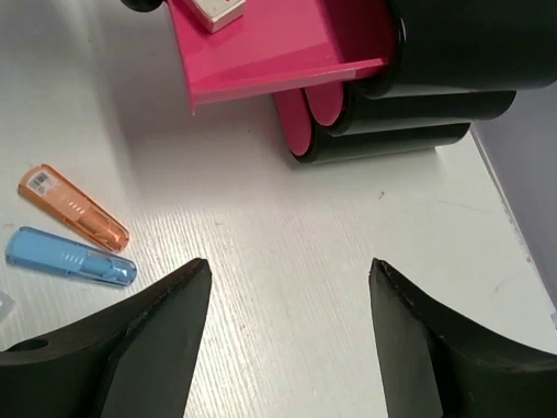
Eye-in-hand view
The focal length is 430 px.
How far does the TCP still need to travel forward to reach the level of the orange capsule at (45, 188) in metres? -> 0.133 m
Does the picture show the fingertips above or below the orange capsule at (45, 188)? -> Below
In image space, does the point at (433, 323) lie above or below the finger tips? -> Below
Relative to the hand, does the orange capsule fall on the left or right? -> Left
